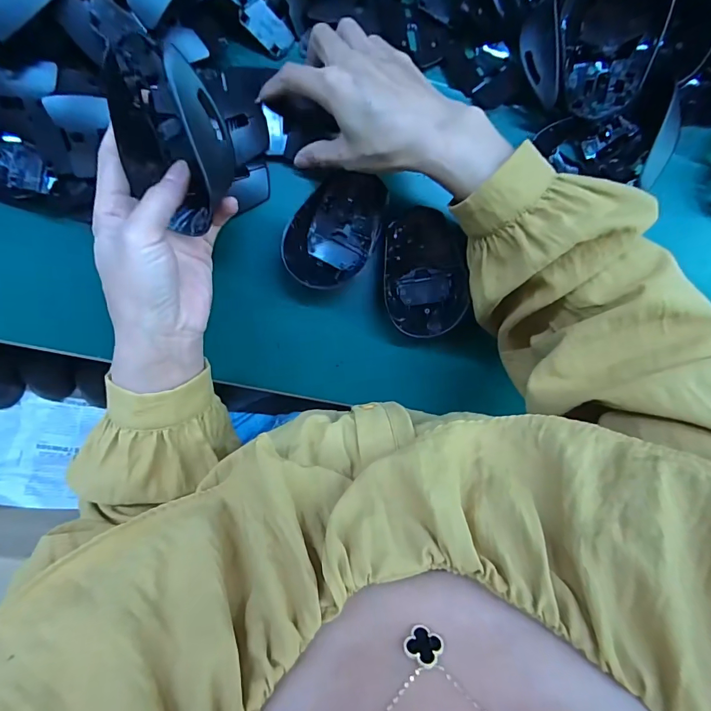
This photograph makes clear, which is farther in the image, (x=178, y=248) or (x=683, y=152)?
(x=683, y=152)

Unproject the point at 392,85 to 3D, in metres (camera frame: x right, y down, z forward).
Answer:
(0.024, -0.176, 0.269)

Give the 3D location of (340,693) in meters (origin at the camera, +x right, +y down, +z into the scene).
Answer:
(-0.005, 0.113, 0.139)

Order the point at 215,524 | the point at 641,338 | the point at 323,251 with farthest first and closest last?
1. the point at 323,251
2. the point at 641,338
3. the point at 215,524

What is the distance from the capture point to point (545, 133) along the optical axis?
35.9 centimetres

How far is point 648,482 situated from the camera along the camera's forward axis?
0.185m

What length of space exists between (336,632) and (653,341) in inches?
9.46

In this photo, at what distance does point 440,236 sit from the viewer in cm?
36.5

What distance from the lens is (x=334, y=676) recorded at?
0.143m

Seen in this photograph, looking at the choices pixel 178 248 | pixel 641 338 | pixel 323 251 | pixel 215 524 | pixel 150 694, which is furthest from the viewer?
pixel 323 251

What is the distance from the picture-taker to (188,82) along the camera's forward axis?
8.62 inches

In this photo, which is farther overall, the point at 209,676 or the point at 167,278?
the point at 167,278

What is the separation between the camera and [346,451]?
0.245 meters

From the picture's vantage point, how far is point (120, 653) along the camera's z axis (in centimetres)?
14.4

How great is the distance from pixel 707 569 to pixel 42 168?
0.475 metres

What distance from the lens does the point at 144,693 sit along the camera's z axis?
134 mm

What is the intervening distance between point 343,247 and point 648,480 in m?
0.272

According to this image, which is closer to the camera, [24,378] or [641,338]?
[641,338]

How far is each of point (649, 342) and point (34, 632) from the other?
1.093ft

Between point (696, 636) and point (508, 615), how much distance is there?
2.45 inches

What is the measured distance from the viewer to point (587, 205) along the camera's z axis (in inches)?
9.86

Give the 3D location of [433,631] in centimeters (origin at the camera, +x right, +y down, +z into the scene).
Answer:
(3.0, 10.4, 15.6)

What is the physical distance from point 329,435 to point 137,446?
132 millimetres
